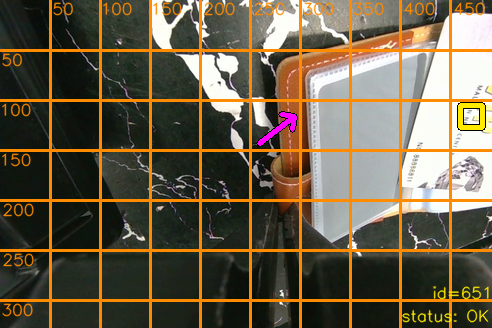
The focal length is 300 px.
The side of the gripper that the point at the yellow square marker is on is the right.
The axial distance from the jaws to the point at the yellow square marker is 18 millimeters.
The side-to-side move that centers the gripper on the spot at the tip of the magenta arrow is 6 millimeters to the right.
